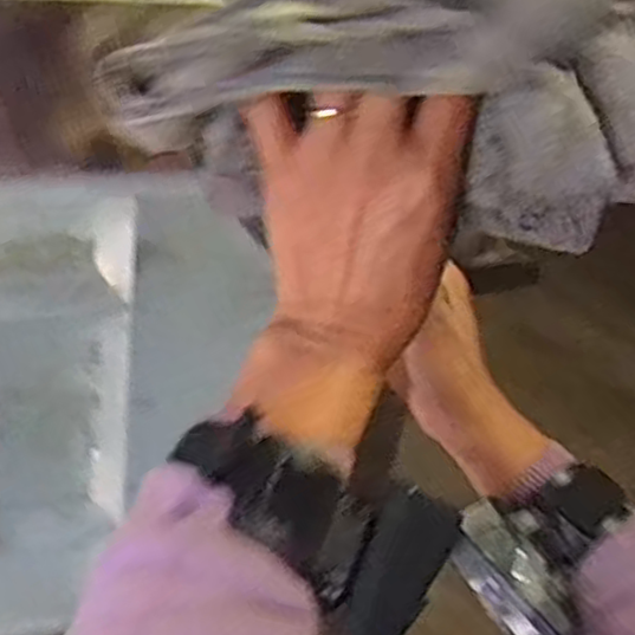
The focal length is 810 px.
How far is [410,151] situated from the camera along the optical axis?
0.301 m

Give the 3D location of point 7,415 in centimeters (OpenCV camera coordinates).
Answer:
(-15.2, 4.8, 39.5)

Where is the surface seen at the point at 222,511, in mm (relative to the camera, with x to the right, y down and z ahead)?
(-32, 65, 282)

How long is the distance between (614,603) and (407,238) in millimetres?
206

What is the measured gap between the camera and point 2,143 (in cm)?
60.6

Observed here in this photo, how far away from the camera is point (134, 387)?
0.418 metres

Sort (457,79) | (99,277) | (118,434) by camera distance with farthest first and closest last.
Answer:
(118,434), (99,277), (457,79)

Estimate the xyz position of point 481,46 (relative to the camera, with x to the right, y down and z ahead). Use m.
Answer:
(0.055, -0.090, 0.269)

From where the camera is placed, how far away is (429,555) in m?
0.299

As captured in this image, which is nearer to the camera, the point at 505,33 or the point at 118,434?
the point at 505,33

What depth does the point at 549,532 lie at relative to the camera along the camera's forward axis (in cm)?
42.0

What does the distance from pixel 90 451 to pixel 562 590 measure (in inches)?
9.47

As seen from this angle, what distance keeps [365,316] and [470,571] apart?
154 millimetres

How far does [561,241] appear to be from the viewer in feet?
1.147

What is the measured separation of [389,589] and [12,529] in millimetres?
234

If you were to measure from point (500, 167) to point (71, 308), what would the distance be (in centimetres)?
20.3

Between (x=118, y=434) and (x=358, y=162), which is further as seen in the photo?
(x=118, y=434)

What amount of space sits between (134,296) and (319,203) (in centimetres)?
11.8

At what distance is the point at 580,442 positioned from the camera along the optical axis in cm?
228.8

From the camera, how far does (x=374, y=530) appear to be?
30.7 centimetres

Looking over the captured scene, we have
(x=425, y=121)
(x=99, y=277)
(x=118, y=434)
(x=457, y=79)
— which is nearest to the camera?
(x=457, y=79)

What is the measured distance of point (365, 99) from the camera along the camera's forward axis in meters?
0.297

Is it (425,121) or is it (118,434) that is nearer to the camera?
(425,121)
